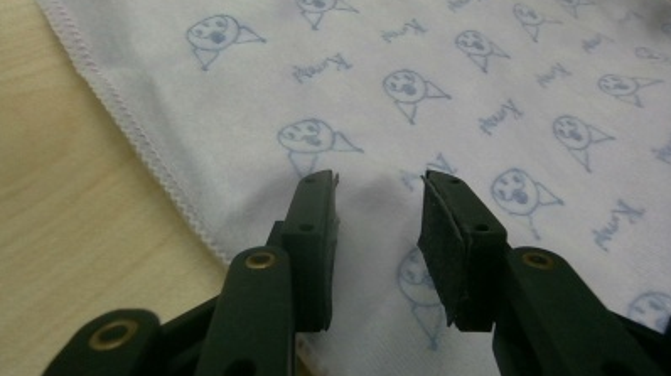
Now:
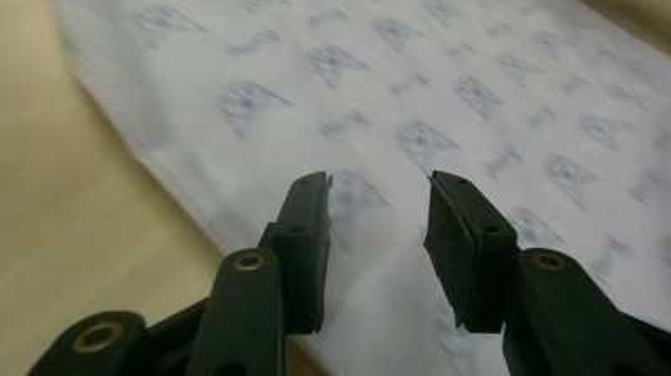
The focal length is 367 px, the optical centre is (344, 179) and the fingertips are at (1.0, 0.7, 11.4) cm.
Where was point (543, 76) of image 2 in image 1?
[559, 33]
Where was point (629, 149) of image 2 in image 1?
[658, 108]
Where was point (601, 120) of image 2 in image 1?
[622, 80]
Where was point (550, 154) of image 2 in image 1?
[558, 112]
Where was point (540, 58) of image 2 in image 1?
[557, 14]
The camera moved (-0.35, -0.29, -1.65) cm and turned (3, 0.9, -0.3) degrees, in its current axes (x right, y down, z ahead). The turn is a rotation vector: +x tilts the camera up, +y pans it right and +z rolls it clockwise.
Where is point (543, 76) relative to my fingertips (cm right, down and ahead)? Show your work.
Same point in image 1: (559, 33)
Lens distortion: small, but there's too little parallax to triangulate reliably
Depth by eye ≈ 24.7 cm
Right of the camera = (x − centre x) × depth ÷ focal length = (543 − 344) × 24.7 ÷ 367 = 13.4 cm
Down from the camera = (y − centre y) × depth ÷ focal length = (76 − 179) × 24.7 ÷ 367 = -6.9 cm
Offset = (right, down, depth) − fingertips = (13.4, -6.9, 24.7) − (1.0, 0.7, 11.4) = (12.4, -7.6, 13.3) cm
Between the fingers? no
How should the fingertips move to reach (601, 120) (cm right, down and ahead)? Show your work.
Same point in image 1: (622, 80)
Lens distortion: small, but there's too little parallax to triangulate reliably
Depth by eye ≈ 23.6 cm
Right of the camera ≈ 16.7 cm
Down from the camera ≈ -3.8 cm
Offset = (right, down, depth) − fingertips = (16.7, -3.8, 23.6) − (1.0, 0.7, 11.4) = (15.7, -4.5, 12.2) cm
Between the fingers? no
